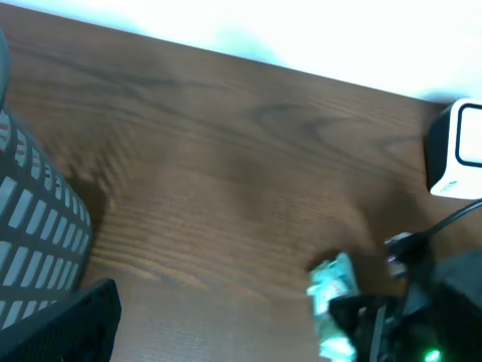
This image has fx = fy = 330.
To center on the grey basket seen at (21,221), the arm must translate left.
The remaining forward travel before the fingers are even with the grey basket is 11.9 centimeters.
